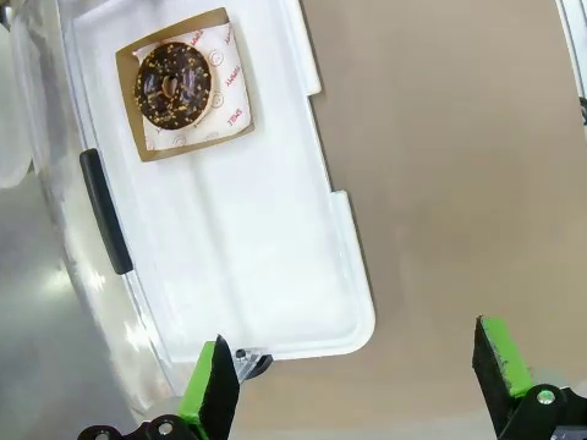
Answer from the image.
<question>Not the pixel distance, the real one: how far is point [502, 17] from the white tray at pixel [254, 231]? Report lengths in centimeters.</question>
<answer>34.3cm</answer>
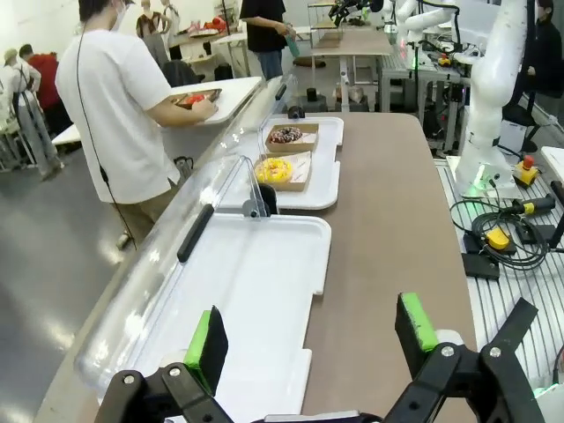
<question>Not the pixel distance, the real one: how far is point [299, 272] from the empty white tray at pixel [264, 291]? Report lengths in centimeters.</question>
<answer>6.9cm</answer>
